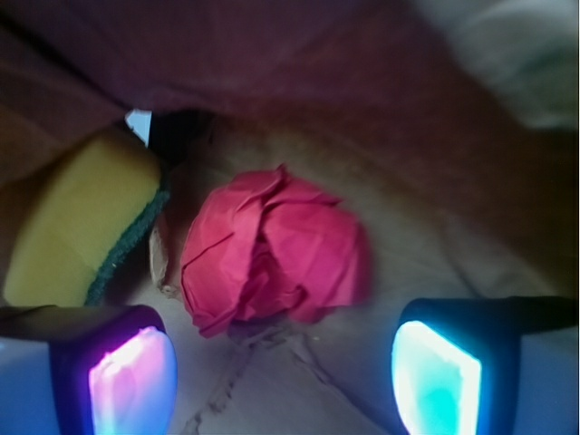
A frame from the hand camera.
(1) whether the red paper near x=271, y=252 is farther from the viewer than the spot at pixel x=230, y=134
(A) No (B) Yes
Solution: (A) No
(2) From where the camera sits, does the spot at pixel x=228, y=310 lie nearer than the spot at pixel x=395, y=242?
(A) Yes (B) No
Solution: (A) Yes
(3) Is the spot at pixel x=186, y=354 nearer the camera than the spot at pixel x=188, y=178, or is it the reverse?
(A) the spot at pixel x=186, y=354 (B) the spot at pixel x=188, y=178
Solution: (A) the spot at pixel x=186, y=354
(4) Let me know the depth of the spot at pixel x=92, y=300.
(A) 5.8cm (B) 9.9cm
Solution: (B) 9.9cm
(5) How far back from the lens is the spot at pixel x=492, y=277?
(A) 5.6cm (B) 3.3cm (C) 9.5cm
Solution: (C) 9.5cm
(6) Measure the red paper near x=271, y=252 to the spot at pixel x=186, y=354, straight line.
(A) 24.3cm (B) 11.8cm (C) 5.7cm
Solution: (C) 5.7cm
